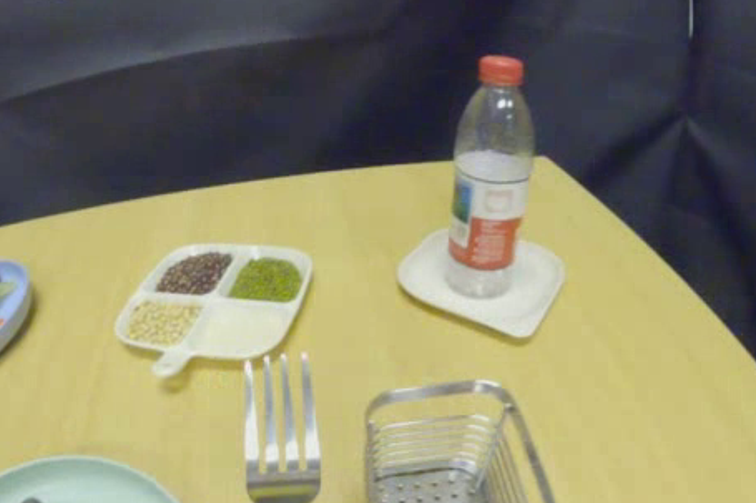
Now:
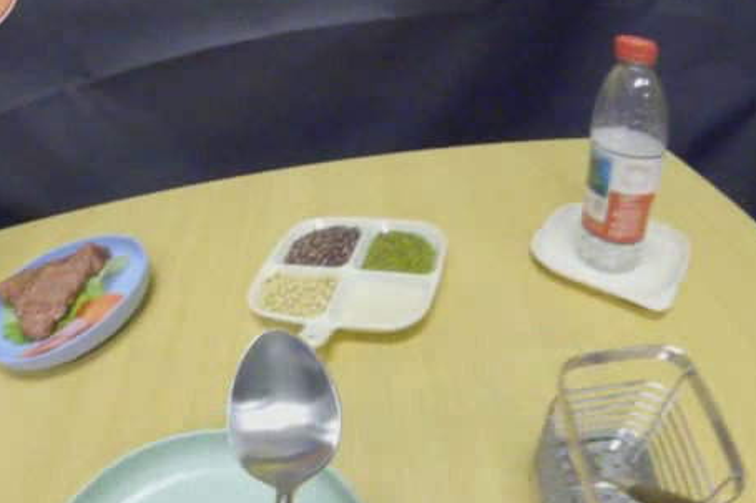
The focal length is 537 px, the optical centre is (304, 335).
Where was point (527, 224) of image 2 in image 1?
[398, 250]
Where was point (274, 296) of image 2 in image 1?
[140, 323]
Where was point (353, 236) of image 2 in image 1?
[223, 263]
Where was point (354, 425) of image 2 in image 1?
[203, 452]
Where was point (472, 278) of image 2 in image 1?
[334, 305]
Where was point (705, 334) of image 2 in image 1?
[572, 360]
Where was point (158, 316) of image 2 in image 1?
[35, 341]
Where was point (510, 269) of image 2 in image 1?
[375, 296]
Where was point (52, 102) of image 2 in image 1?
out of view
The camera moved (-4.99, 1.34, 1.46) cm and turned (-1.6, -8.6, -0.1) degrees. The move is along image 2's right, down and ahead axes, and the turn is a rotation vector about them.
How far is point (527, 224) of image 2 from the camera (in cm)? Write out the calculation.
In image 1: (398, 250)
Lens distortion: too large to triangulate
Depth ≈ 49.7 cm
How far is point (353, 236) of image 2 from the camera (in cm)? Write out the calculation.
In image 1: (223, 263)
Lens distortion: too large to triangulate
Depth ≈ 50.4 cm
